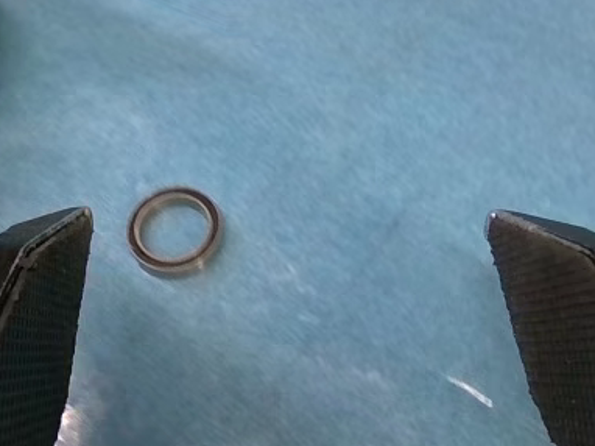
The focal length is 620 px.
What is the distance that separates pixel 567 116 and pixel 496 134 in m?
0.018

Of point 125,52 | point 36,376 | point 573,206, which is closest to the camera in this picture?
point 36,376

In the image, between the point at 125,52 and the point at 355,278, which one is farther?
the point at 125,52

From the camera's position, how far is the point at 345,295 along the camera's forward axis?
12.8 cm

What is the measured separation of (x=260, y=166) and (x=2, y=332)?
0.286 feet

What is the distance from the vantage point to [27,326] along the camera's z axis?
70 mm

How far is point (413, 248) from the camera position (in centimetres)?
13.4

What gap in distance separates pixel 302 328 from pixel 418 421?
26 millimetres

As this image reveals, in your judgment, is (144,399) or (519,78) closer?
(144,399)

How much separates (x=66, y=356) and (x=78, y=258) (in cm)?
1.5

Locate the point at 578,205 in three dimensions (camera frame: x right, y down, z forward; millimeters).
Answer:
(60, -4, 140)

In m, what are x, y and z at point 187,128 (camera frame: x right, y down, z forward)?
(-0.027, -0.023, 0.149)

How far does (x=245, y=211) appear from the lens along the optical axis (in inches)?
5.41

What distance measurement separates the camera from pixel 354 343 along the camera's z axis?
123mm

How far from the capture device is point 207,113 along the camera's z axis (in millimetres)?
152

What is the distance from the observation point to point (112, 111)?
0.152 meters

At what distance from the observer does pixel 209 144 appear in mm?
147
